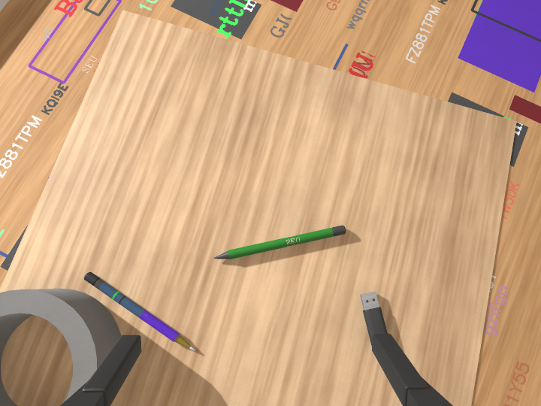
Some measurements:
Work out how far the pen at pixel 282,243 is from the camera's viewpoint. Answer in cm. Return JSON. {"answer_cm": 30.0}
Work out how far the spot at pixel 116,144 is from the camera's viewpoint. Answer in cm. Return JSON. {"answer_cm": 32.0}
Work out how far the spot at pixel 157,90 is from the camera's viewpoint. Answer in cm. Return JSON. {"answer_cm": 33.2}
